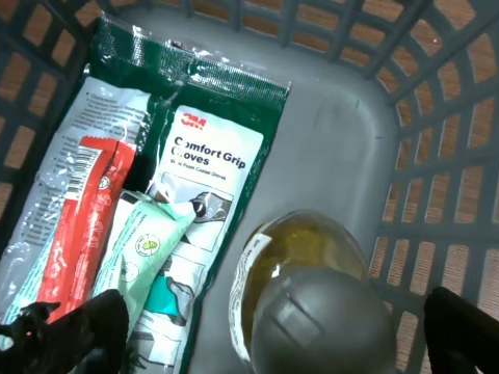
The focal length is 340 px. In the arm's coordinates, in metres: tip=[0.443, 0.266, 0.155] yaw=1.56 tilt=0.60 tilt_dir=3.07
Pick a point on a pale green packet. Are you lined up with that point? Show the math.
Pale green packet: at (156, 223)
Spot straight below the gripper: (268, 268)
Gap right in the picture ≈ -0.063 m
Gap up in the picture ≈ 0.026 m
Picture right, in the arm's axes = (cos(yaw), sin(yaw)) = (cos(1.56), sin(1.56)) = (0.011, 1.000)
Picture up, in the arm's axes = (-sin(yaw), cos(yaw)) = (-1.000, 0.011)
Move = gap right × picture right + gap up × picture up = -0.063 × (0.011, 1.000) + 0.026 × (-1.000, 0.011) = (-0.027, -0.063) m
Target = tip + move = (0.443, 0.266) + (-0.027, -0.063) = (0.416, 0.203) m
Length of the move = √((-0.027)² + (-0.063)²) = 0.069 m
Lined up (within 0.02 m)? 0.069 ≥ 0.02, so no
